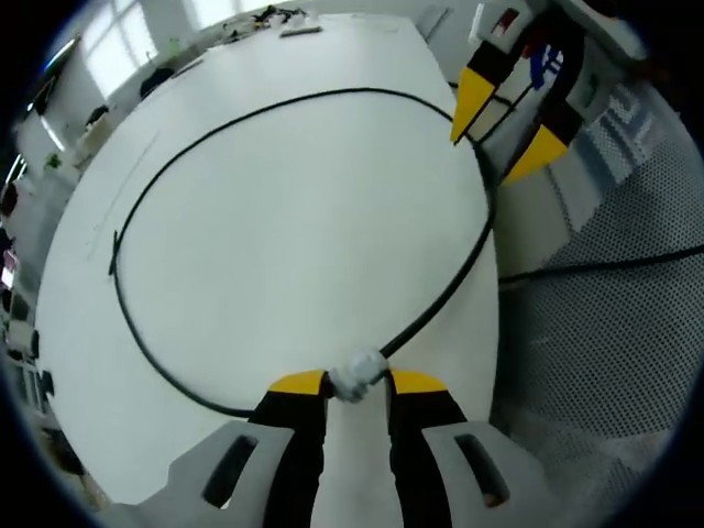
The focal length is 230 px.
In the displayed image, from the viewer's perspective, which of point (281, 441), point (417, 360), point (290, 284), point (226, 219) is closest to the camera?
point (281, 441)

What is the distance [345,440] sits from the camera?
0.428 feet

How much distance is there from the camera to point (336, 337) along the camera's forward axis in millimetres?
160

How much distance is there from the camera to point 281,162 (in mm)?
225

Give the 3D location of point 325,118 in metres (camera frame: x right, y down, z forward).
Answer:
(-0.040, -0.190, 0.255)

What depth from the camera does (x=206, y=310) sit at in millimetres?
166

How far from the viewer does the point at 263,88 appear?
0.311 m

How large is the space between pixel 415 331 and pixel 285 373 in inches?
3.81

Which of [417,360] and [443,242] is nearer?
[417,360]

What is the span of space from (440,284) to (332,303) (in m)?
0.084

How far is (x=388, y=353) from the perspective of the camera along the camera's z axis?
0.479 feet

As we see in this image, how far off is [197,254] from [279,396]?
17.7cm

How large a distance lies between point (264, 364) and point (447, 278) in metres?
0.155

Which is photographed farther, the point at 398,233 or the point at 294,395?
the point at 398,233

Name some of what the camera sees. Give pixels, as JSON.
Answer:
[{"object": "small white cable gland", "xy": [354, 380]}]

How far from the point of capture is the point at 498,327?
159mm

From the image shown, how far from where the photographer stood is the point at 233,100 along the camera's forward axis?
30.4cm

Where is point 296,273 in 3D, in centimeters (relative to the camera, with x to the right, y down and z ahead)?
(-4.7, 0.6, 17.8)
